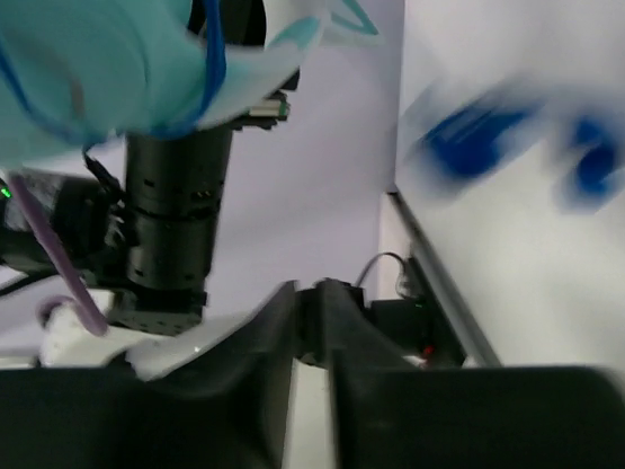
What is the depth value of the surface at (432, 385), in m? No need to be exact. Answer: I'd say 0.03 m.
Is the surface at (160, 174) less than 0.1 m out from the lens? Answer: nope
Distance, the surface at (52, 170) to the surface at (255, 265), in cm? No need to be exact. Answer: About 56 cm.
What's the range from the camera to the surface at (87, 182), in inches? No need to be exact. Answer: The camera is 10 in from the surface at (87, 182).
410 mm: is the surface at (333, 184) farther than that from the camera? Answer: yep
